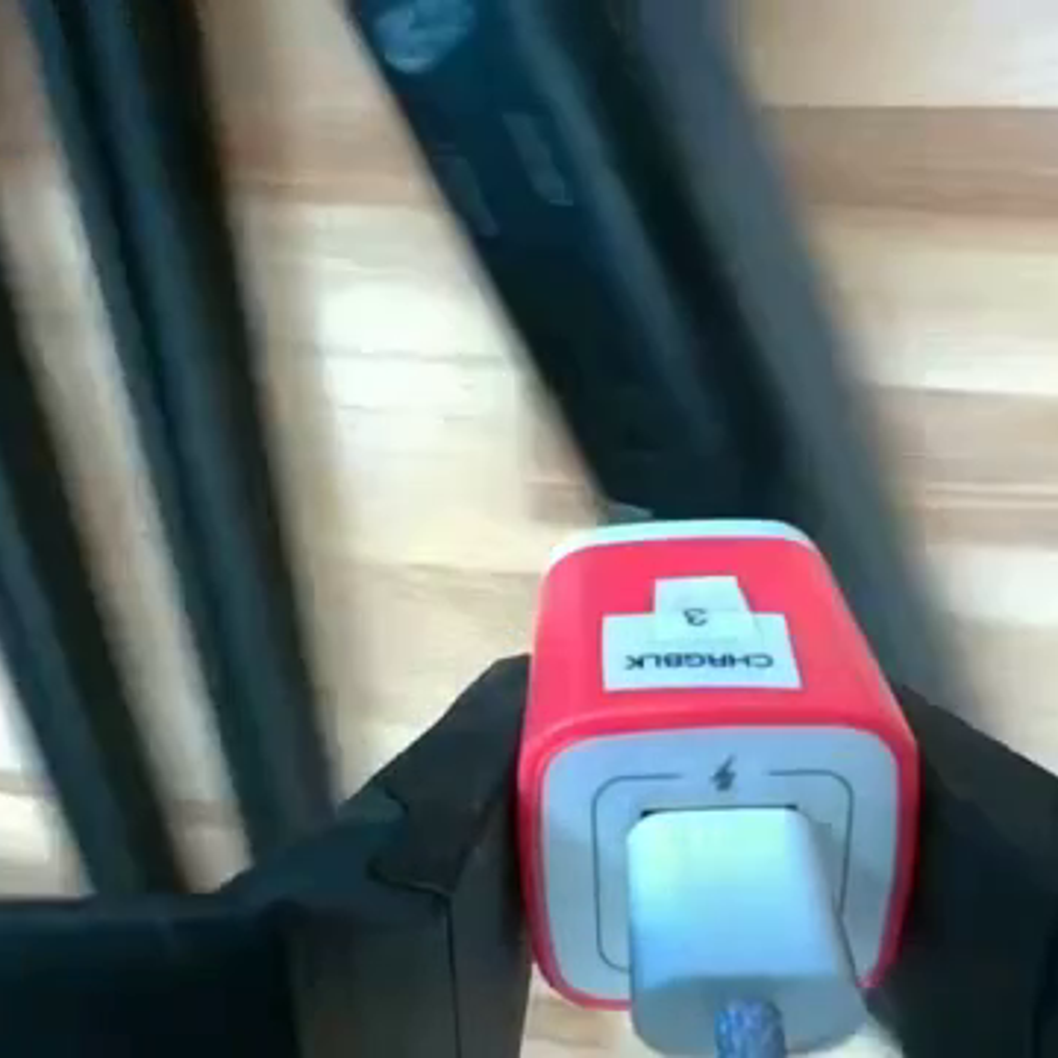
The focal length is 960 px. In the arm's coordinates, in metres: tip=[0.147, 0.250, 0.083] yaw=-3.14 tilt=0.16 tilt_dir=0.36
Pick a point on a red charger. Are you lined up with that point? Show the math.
Red charger: at (709, 692)
Where the gripper would land: (693, 704)
Error right in the image ≈ 0.003 m
Error up in the image ≈ 0.019 m
Image right, in the arm's axes = (cos(yaw), sin(yaw)) = (cos(-3.14), sin(-3.14)) = (-1.000, -0.002)
Image up, in the arm's axes = (-sin(yaw), cos(yaw)) = (0.002, -1.000)
Move = error right × image right + error up × image up = 0.003 × (-1.000, -0.002) + 0.019 × (0.002, -1.000) = (-0.003, -0.019) m
Goal = tip + move = (0.147, 0.250) + (-0.003, -0.019) = (0.144, 0.231) m
Distance to move = √((-0.003)² + (-0.019)²) = 0.019 m
Lined up (within 0.02 m)? 0.019 < 0.02, so yes
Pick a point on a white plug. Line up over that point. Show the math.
White plug: at (736, 936)
Where the gripper would land: (693, 704)
Error right in the image ≈ 0.006 m
Error up in the image ≈ 0.006 m (measured in the arm's xy plane; from this camera angle, the point appears below the landing spot)
Image right, in the arm's axes = (cos(yaw), sin(yaw)) = (cos(-3.14), sin(-3.14)) = (-1.000, -0.002)
Image up, in the arm's axes = (-sin(yaw), cos(yaw)) = (0.002, -1.000)
Move = error right × image right + error up × image up = 0.006 × (-1.000, -0.002) + 0.006 × (0.002, -1.000) = (-0.006, -0.006) m
Goal = tip + move = (0.147, 0.250) + (-0.006, -0.006) = (0.141, 0.244) m
Distance to move = √((-0.006)² + (-0.006)²) = 0.008 m
Already lined up (within 0.02 m)? 0.008 < 0.02, so yes
